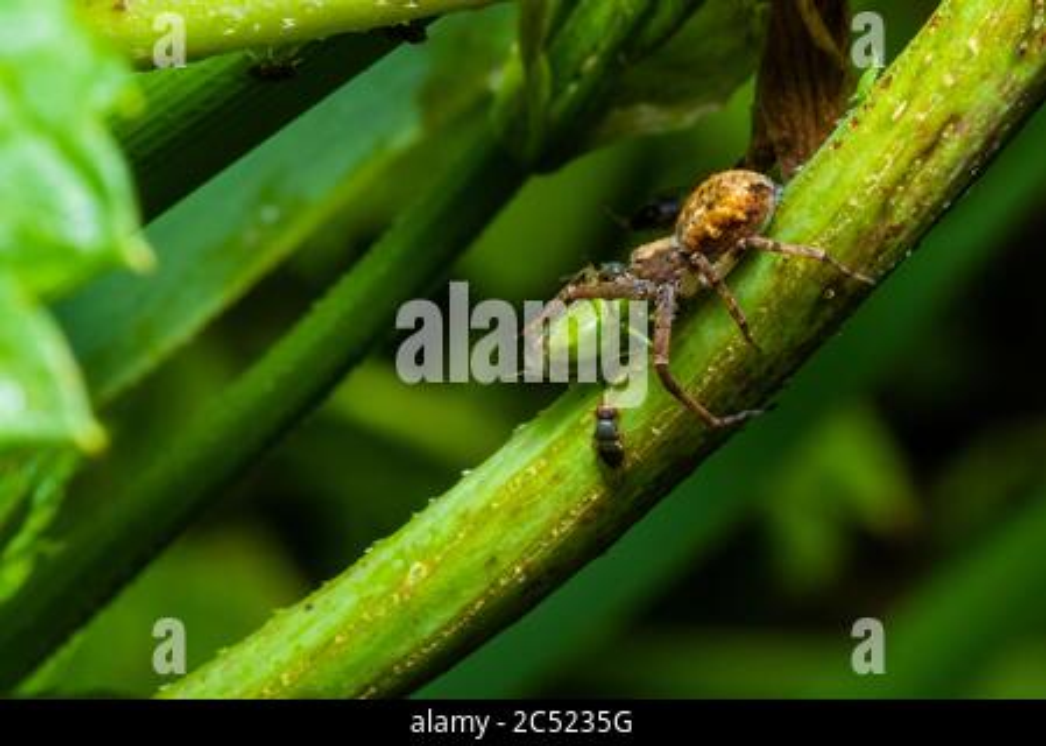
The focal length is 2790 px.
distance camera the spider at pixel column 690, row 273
9.8 centimeters.
